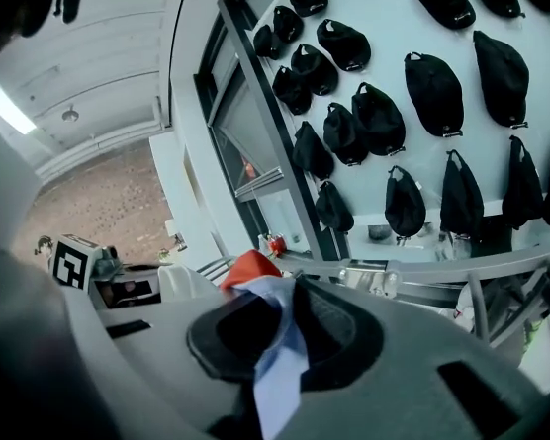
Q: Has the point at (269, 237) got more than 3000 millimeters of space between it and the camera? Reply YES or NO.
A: NO.
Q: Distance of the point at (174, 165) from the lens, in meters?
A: Estimated at 1.202 meters.
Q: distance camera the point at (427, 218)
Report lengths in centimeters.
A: 36.8 centimeters, roughly.
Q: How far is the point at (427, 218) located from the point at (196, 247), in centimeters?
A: Approximately 159.4 centimeters.
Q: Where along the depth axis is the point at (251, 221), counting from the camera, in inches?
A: 61.6 inches or so.
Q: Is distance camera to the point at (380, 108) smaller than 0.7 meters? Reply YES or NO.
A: YES.
